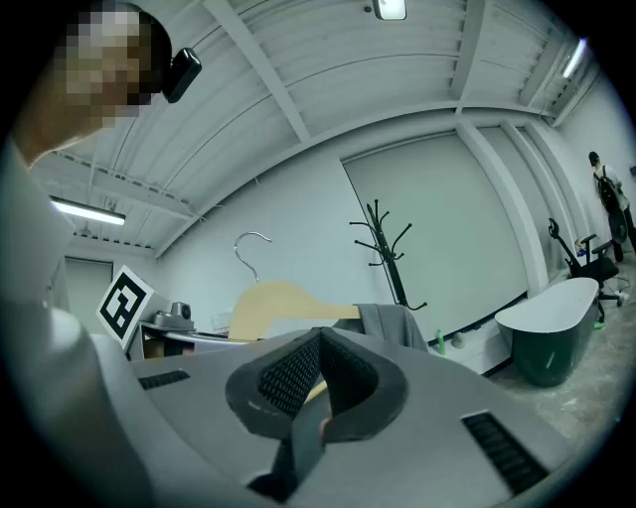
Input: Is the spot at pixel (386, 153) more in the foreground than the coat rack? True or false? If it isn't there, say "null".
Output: False.
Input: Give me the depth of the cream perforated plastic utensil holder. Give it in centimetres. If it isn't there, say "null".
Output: null
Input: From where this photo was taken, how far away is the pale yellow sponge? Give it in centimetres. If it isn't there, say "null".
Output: null
